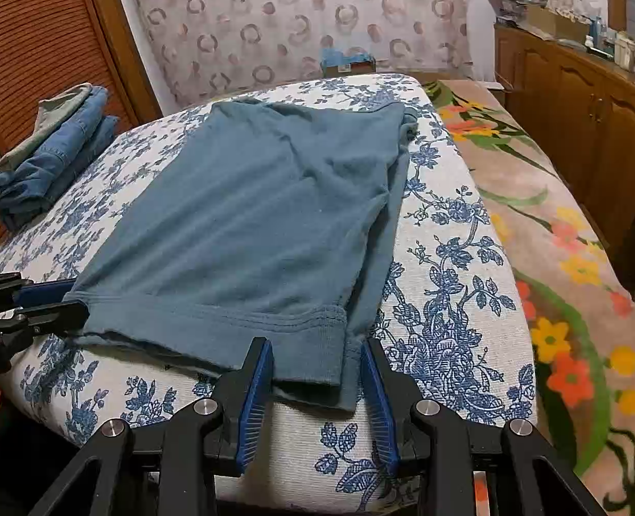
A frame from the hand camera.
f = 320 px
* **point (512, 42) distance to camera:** 1.343 m
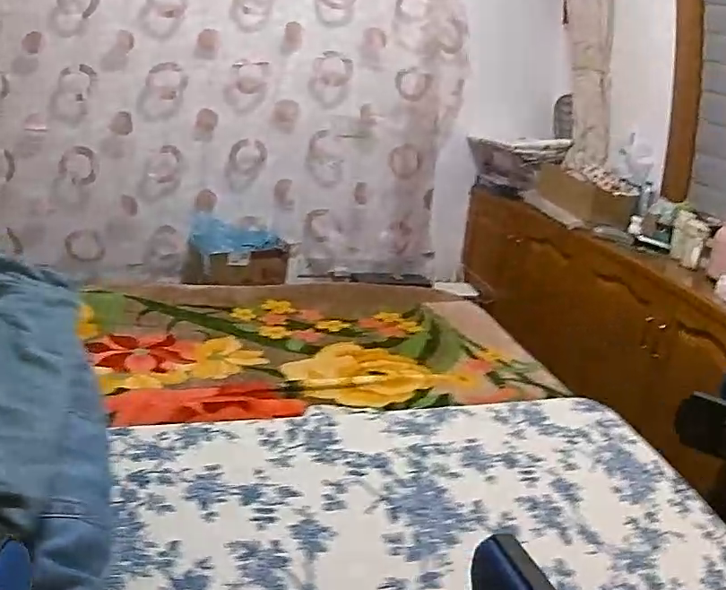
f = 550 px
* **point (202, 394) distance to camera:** 0.966 m
